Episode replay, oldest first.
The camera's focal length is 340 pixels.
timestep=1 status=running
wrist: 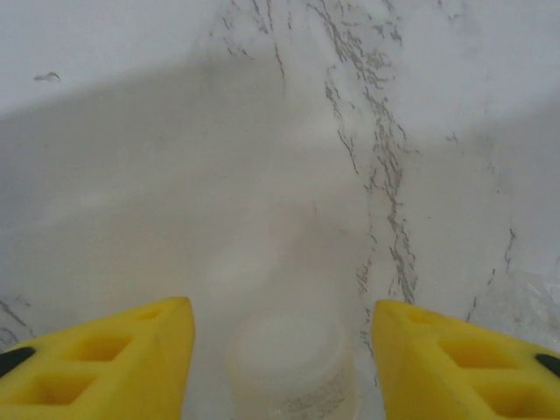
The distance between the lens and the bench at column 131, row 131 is 87 mm.
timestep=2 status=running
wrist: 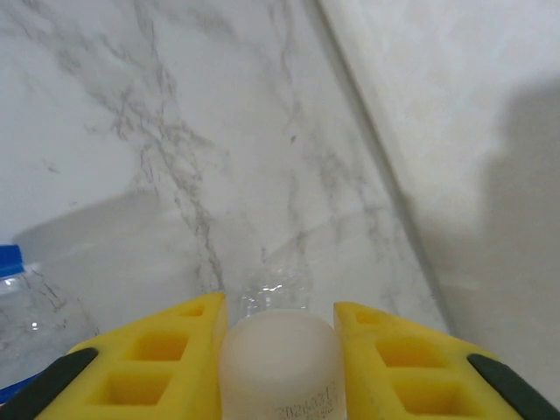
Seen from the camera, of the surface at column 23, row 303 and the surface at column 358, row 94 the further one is the surface at column 358, row 94.
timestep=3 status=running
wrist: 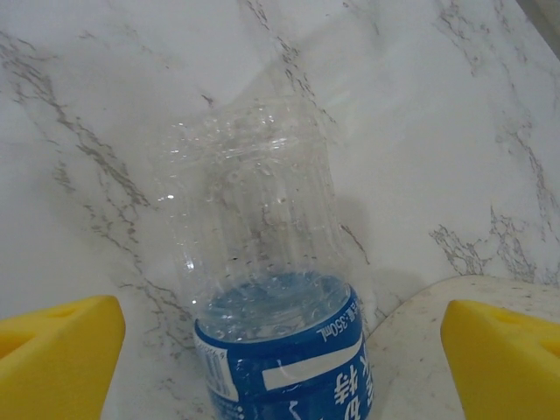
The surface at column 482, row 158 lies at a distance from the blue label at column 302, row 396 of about 196 mm.
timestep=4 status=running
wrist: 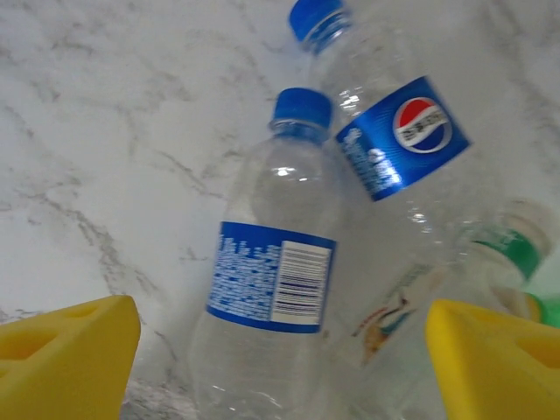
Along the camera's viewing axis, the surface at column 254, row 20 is 202 mm out.
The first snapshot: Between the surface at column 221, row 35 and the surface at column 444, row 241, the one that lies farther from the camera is the surface at column 444, row 241.
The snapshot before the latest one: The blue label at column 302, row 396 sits 106 mm from the camera.
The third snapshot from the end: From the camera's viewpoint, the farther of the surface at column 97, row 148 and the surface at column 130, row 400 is the surface at column 97, row 148.
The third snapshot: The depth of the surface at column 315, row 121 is 174 mm.
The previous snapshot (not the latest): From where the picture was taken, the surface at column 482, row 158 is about 224 mm away.
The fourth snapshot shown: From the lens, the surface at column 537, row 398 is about 56 mm away.
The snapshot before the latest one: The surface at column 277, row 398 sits 106 mm from the camera.
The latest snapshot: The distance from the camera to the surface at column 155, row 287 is 184 mm.
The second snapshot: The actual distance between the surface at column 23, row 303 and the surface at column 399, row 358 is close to 244 mm.
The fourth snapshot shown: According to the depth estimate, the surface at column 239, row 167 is 197 mm from the camera.
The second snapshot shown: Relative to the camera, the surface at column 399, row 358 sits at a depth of 66 mm.
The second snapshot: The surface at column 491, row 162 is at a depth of 356 mm.
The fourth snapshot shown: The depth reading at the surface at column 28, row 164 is 172 mm.
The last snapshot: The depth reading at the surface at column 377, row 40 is 171 mm.
